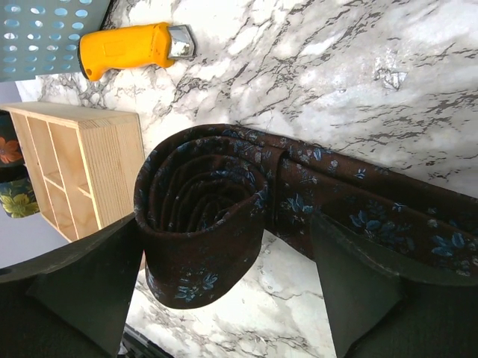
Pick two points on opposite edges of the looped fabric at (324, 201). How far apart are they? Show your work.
Actual span: about 12.8 cm
Endpoints: (138, 223), (441, 188)
Span in pixels = sqrt((441 - 138)^2 + (223 - 188)^2) = 305 px
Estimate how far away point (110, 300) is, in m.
0.107
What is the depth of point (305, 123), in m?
0.156
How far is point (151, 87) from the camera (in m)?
0.241
